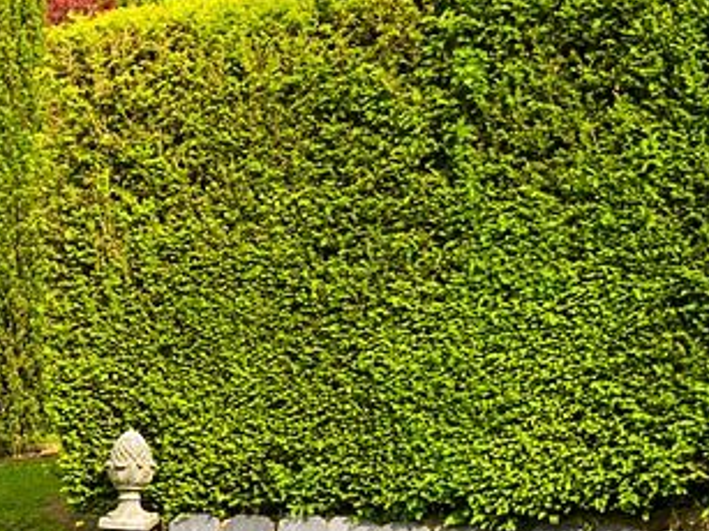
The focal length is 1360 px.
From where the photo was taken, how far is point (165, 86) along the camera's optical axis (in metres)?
9.98

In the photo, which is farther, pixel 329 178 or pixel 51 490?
pixel 51 490

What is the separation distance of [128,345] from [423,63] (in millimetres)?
2901

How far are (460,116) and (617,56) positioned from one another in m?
1.02

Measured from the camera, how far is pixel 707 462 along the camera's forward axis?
837cm

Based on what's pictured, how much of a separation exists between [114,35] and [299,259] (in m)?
2.29

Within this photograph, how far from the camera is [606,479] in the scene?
8.57 m

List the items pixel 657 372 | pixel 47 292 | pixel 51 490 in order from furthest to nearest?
1. pixel 51 490
2. pixel 47 292
3. pixel 657 372

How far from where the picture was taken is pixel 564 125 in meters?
8.85

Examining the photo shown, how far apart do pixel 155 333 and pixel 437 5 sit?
9.82 ft

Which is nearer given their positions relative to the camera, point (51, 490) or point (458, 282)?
point (458, 282)

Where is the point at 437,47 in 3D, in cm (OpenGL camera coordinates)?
(52, 142, -924)

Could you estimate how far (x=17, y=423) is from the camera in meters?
14.7

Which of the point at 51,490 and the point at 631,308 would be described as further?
the point at 51,490

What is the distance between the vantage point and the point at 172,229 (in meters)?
9.86

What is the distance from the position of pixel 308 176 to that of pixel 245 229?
0.58 m

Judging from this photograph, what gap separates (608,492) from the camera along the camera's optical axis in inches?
339

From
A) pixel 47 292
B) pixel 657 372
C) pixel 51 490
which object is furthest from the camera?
pixel 51 490

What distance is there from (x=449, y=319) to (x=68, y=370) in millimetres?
2935

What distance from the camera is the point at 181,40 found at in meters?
9.96

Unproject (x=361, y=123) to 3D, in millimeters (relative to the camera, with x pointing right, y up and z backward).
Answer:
(30, 955, -9430)

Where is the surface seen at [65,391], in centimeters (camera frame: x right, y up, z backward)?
(-215, -94, -1001)

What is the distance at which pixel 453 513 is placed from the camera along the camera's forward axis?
9122 millimetres
